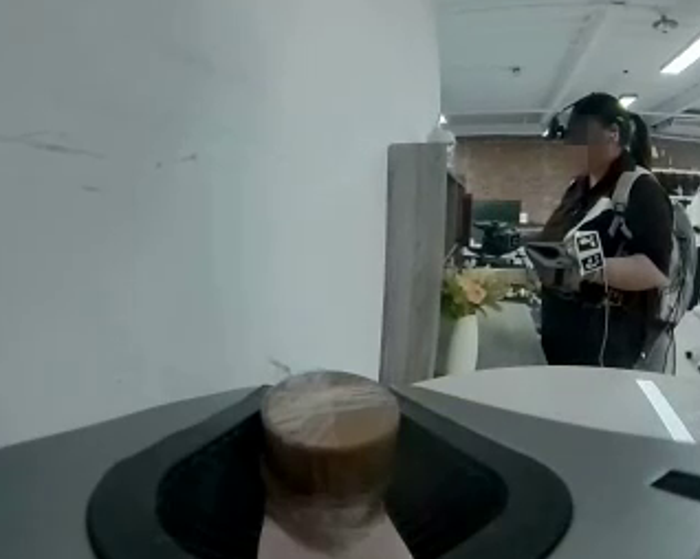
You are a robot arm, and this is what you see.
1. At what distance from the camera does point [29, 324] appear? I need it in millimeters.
around 151 millimeters
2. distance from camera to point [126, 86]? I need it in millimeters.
around 179 millimeters
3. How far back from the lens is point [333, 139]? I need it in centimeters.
around 48.8 centimeters
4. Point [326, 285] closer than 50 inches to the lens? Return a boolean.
true
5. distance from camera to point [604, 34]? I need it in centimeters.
around 222.0 centimeters
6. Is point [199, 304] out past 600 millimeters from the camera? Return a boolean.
false
